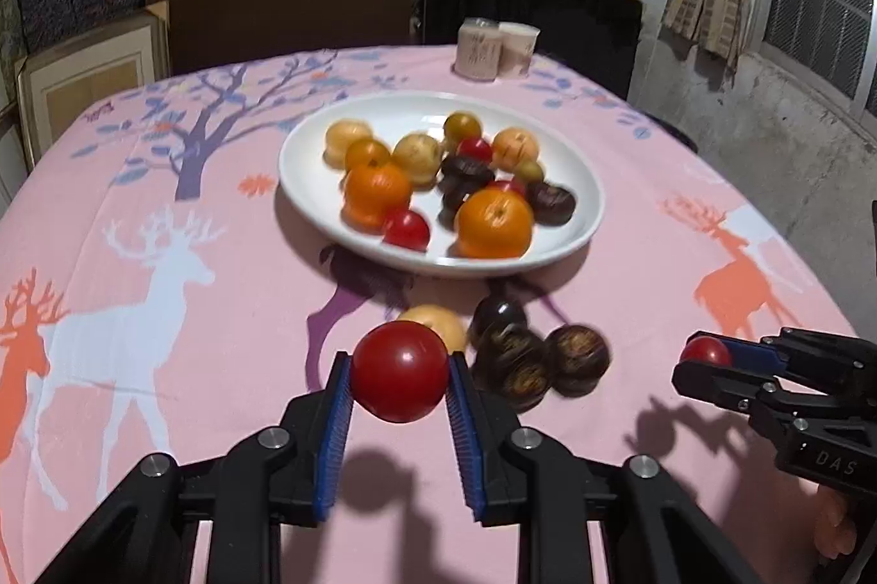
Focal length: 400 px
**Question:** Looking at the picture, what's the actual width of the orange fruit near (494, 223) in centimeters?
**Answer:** about 4.7 centimetres

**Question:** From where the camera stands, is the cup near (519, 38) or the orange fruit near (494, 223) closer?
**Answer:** the orange fruit

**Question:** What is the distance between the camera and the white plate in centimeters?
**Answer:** about 28.5 centimetres

